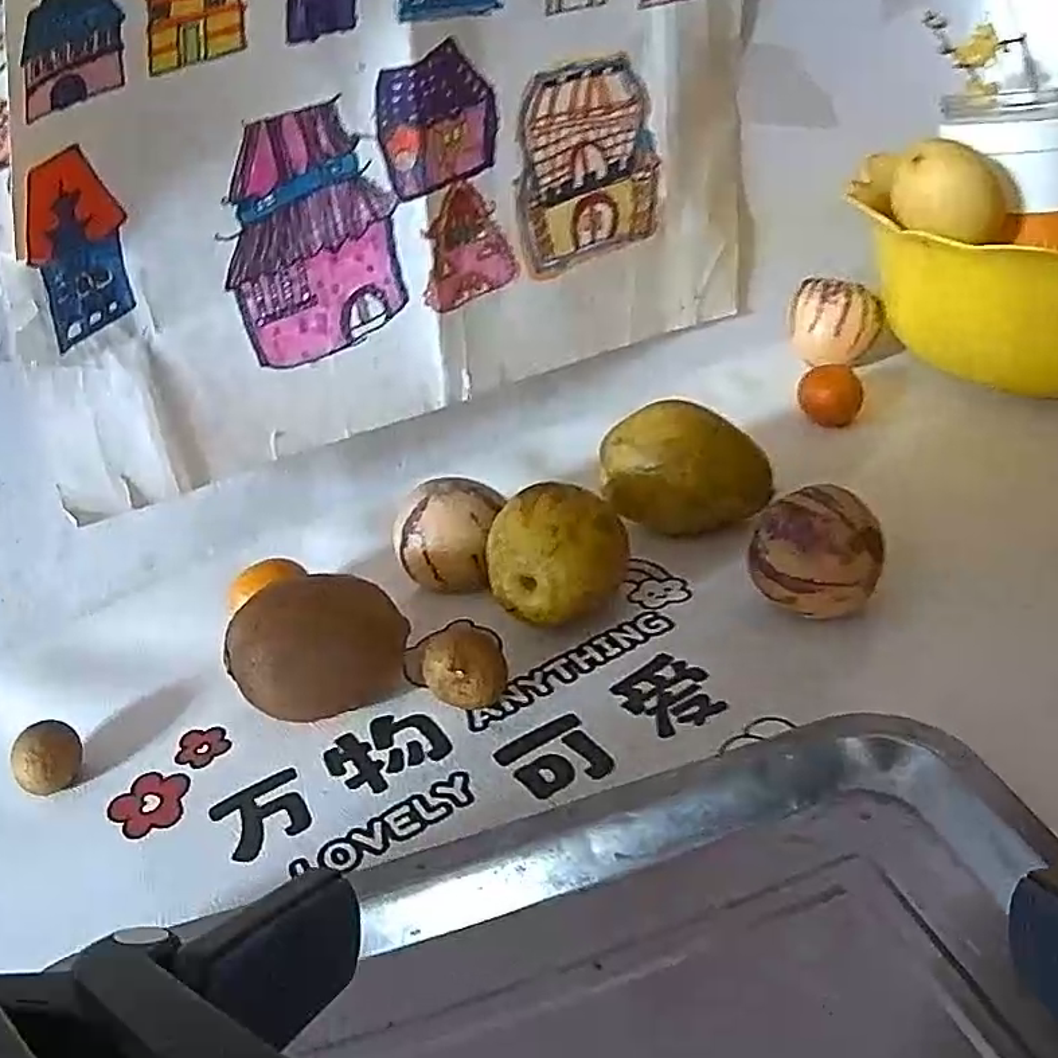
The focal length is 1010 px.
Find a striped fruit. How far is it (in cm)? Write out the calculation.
Position in the image: (818, 550)
Edge pixels: (756, 523), (880, 576)
Size in the image = sqrt((880 - 756)**2 + (576 - 523)**2) = 135 px
Physical size ~ 4.8 cm
Distance from the camera = focal length * physical size / size in the image = 1010 * 4.8 / 135 = 35.9 cm
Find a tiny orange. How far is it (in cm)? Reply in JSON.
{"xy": [832, 391], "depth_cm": 48.8}
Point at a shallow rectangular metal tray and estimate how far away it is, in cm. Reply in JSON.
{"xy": [773, 944], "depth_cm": 26.9}
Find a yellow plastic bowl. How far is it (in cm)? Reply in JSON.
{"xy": [1019, 319], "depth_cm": 45.9}
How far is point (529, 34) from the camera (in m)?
0.40
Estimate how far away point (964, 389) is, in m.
0.52
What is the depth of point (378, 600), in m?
0.34
